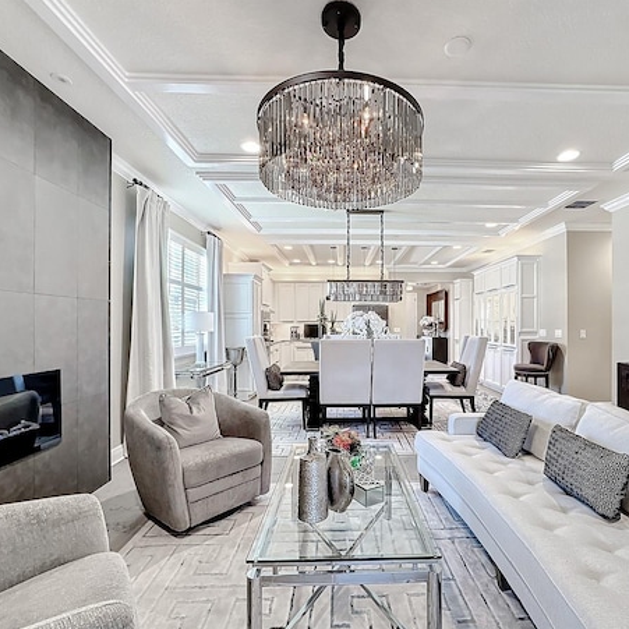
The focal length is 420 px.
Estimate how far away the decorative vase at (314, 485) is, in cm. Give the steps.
Edges: (313, 453), (313, 525)
Real span: about 30.7 cm
Span in the image = 525 - 453 = 72 px
Depth = focal length * real span / span in the image = 420 * 30.7 / 72 = 179.1 cm
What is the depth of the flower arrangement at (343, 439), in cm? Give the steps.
Edges: (321, 433), (361, 444)
Real span: about 21.4 cm
Span in the image = sqrt((361 - 321)^2 + (444 - 433)^2) = 41 px
Depth = focal length * real span / span in the image = 420 * 21.4 / 41 = 219.2 cm
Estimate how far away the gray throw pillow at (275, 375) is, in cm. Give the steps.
Edges: (271, 363), (278, 390)
Real span: about 34.7 cm
Span in the image = sqrt((278 - 271)^2 + (390 - 363)^2) = 28 px
Depth = focal length * real span / span in the image = 420 * 34.7 / 28 = 520.5 cm
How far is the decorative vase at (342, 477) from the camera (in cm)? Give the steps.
Edges: (339, 450), (341, 512)
Real span: about 27.9 cm
Span in the image = sqrt((341 - 339)^2 + (512 - 450)^2) = 62 px
Depth = focal length * real span / span in the image = 420 * 27.9 / 62 = 189.0 cm
